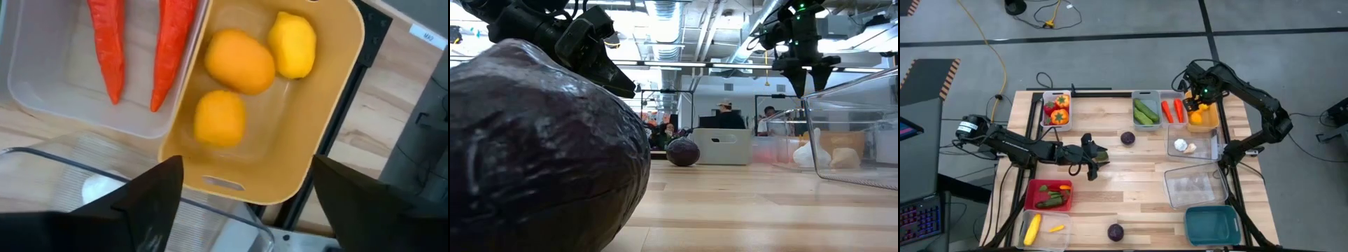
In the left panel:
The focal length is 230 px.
(1) What lateral offset do the fingertips have to make up to be aligned with the yellow lemon located at x=293, y=44? Reply in plain English.
Solution: The horizontal offset in the image from the tool tip to the yellow lemon located at x=293, y=44 is 55 millimeters to the right.
(2) Relative to the claw's center line in the wrist camera, how far up or down is the yellow lemon located at x=293, y=44? Reply in plain English.
Solution: According to the wrist camera, the yellow lemon located at x=293, y=44 sits relative to the claw's center line at 53 millimeters up.
(3) What forward advance puts the fingertips level with the yellow lemon located at x=293, y=44? Reply in plain English.
Solution: Along the tool axis, the yellow lemon located at x=293, y=44 sits beyond the tool tip by 148 millimeters.
